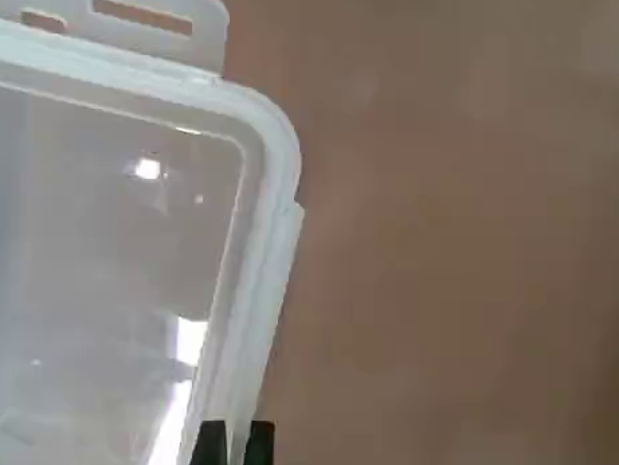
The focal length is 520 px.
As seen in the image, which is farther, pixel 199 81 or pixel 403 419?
pixel 403 419

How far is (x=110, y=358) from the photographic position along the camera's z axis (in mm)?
276

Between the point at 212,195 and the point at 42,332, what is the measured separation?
118 millimetres

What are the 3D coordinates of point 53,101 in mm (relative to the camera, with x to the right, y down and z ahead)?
(-120, -62, 238)

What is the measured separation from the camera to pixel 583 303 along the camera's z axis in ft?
1.196

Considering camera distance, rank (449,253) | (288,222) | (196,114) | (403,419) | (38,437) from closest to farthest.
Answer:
(288,222)
(196,114)
(38,437)
(449,253)
(403,419)

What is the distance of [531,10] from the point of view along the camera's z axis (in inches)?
12.02

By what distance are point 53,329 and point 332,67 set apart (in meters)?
0.205

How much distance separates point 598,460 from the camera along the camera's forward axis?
1.328ft

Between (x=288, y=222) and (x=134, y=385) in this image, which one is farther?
(x=134, y=385)

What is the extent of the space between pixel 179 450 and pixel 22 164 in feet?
0.588

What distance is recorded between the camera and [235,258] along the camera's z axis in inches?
11.04

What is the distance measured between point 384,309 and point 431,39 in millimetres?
157

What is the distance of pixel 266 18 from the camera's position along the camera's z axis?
0.883ft

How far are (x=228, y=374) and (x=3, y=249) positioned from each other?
0.165 metres

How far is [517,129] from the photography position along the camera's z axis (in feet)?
1.052

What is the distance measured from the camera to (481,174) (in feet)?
1.055

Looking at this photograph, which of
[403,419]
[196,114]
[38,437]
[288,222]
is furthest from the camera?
[403,419]

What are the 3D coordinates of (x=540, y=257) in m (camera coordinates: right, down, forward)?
(0.149, 0.017, 0.347)

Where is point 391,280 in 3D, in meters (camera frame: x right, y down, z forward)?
(0.050, 0.030, 0.322)

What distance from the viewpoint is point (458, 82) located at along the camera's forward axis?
304mm

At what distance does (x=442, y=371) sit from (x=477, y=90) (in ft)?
0.584

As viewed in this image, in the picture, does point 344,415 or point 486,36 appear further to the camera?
point 344,415
